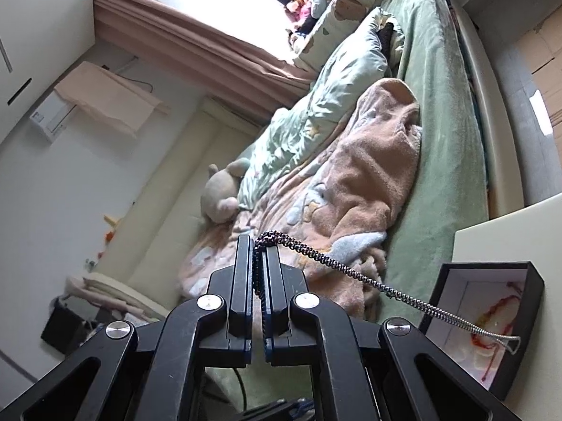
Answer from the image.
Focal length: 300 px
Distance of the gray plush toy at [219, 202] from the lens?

Around 63.9 inches.

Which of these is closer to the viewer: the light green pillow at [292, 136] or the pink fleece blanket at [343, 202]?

The pink fleece blanket.

